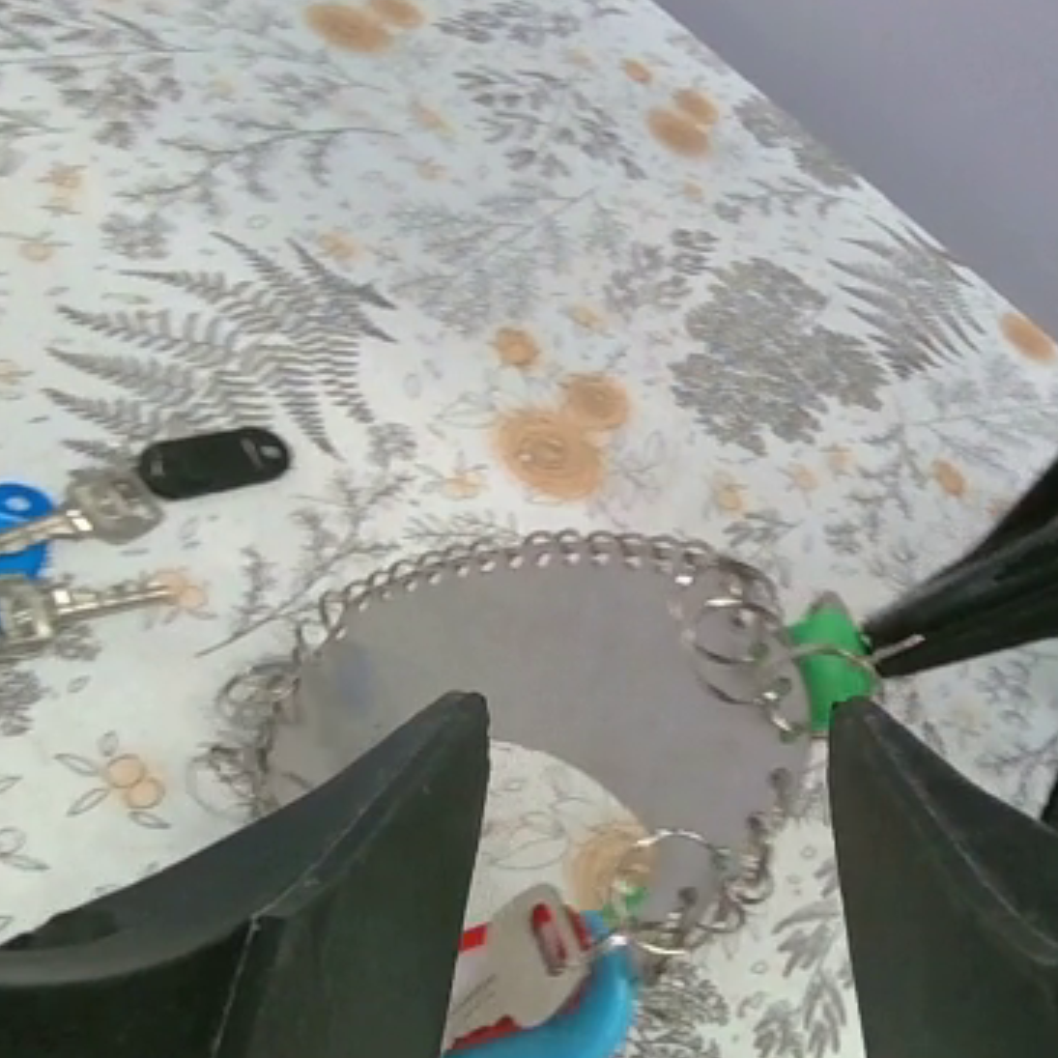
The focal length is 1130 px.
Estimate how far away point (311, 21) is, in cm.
52.4
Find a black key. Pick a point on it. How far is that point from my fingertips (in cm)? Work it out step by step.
Where the fingertips would meet: pixel (650, 718), depth: about 14.9 cm
Black key: pixel (213, 462), depth: about 35.4 cm
Ahead = object depth - fingertip depth = 35.4 - 14.9 = 20.5 cm
Right of the fingertips: about -14.3 cm
Down from the fingertips: about -5.5 cm
Straight-line distance = sqrt(ahead^2 + right^2 + down^2) = sqrt(20.5^2 + (-14.3)^2 + (-5.5)^2) = 25.6 cm
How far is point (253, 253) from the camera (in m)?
0.419
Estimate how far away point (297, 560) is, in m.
0.351
